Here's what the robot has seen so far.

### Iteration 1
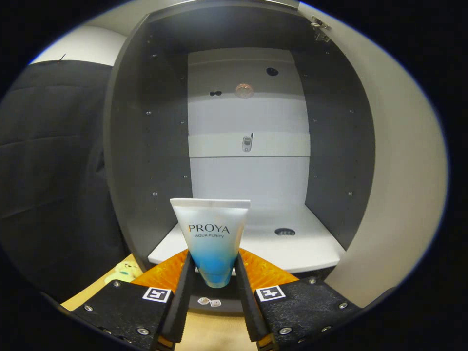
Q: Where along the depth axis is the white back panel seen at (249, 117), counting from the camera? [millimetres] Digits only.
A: 405

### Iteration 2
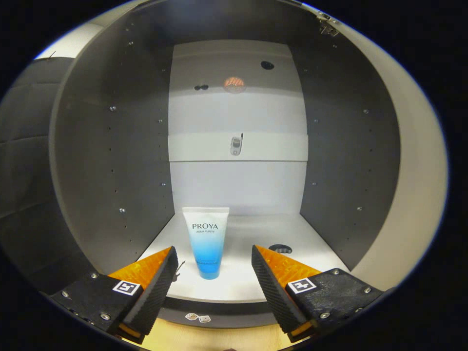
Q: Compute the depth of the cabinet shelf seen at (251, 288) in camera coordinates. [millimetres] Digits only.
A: 161
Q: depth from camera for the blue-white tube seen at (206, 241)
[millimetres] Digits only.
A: 158
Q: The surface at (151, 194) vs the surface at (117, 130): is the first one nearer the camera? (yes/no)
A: No
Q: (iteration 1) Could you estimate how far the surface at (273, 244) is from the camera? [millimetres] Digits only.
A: 258

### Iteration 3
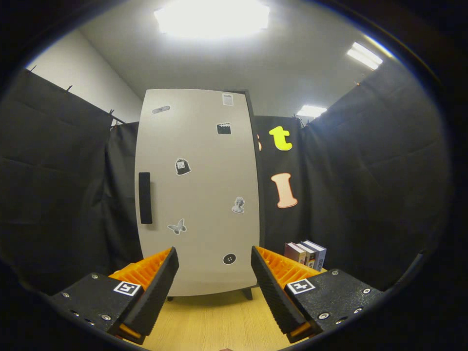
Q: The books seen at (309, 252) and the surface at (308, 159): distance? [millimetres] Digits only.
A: 1034
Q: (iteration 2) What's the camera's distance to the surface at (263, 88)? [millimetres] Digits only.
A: 334
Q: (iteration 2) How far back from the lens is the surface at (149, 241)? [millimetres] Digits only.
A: 239
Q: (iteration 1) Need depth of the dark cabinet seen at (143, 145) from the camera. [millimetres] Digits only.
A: 219
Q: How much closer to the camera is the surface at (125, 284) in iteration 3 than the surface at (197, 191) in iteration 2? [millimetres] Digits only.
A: 327
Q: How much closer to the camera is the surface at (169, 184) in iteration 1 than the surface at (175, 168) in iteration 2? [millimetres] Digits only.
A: 59
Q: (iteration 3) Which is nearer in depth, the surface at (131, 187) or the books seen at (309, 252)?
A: books seen at (309, 252)
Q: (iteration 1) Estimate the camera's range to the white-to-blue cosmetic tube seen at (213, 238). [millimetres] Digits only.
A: 97
